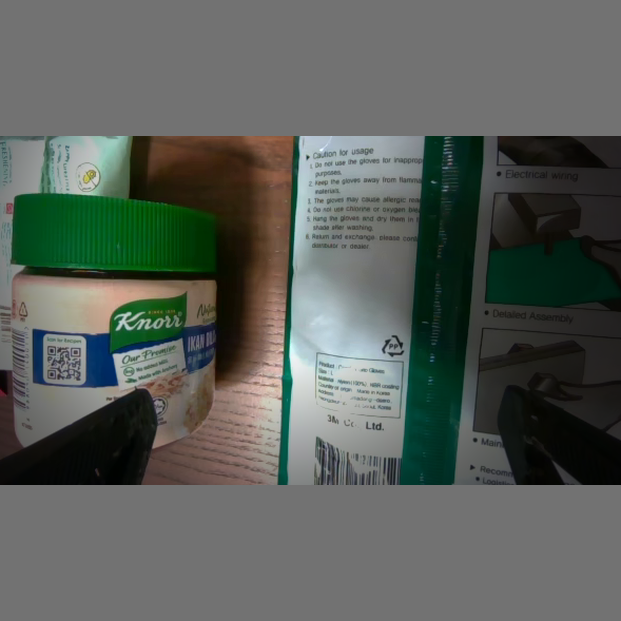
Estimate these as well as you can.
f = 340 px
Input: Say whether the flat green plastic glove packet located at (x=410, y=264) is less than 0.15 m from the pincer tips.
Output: Yes.
